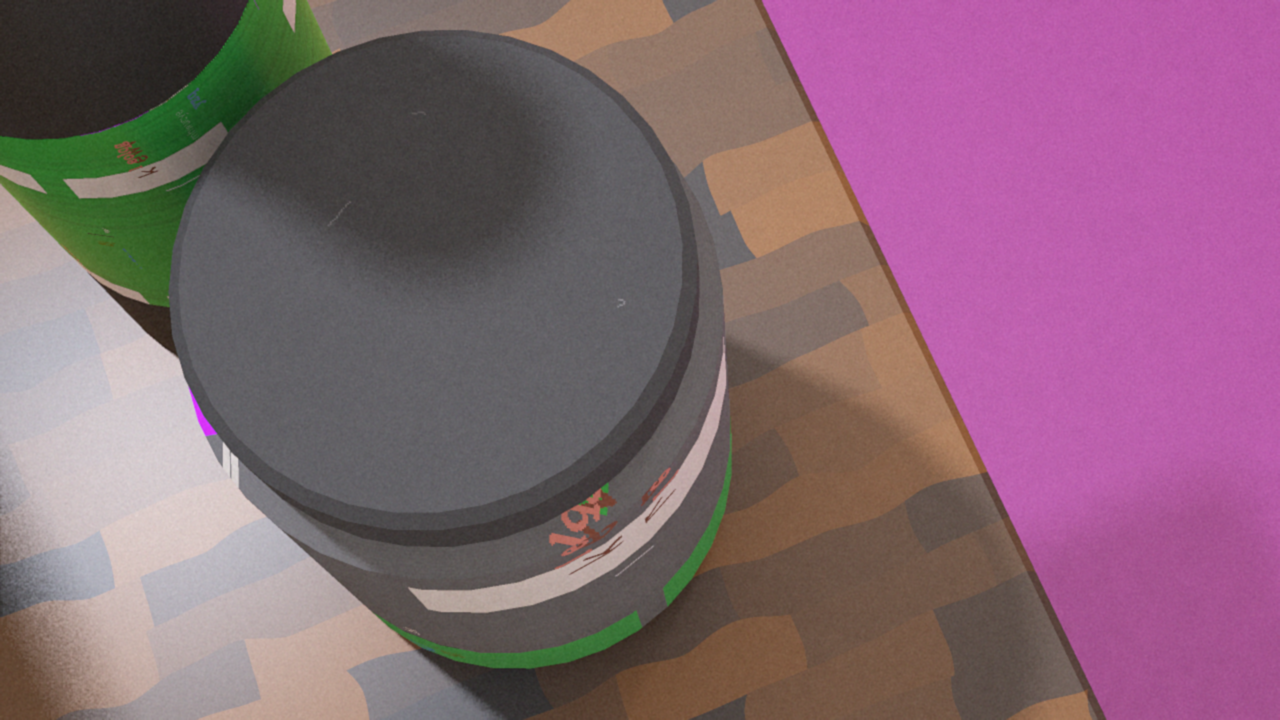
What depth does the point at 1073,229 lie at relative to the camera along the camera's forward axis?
1.17 meters

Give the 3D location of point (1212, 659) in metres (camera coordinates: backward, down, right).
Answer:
(-1.083, 0.168, 0.322)

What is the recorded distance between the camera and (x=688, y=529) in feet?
1.08

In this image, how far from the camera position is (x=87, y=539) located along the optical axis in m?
0.38

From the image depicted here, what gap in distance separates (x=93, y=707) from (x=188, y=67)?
0.15 metres

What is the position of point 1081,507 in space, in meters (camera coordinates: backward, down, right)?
(-1.113, 0.085, 0.255)

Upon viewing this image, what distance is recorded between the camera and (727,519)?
37.4 cm

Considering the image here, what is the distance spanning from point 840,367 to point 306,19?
12.8cm

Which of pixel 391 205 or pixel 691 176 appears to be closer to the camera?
pixel 391 205

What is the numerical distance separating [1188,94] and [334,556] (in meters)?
1.00

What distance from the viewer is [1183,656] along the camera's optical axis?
42.70 inches

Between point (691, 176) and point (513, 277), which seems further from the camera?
point (691, 176)

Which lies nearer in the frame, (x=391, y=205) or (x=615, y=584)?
(x=391, y=205)

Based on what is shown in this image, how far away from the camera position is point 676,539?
325 millimetres

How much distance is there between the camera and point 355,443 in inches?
10.42

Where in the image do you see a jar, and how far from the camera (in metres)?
(463, 342), 0.268 metres

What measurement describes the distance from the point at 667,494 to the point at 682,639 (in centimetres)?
8.1

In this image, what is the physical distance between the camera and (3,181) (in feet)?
1.01
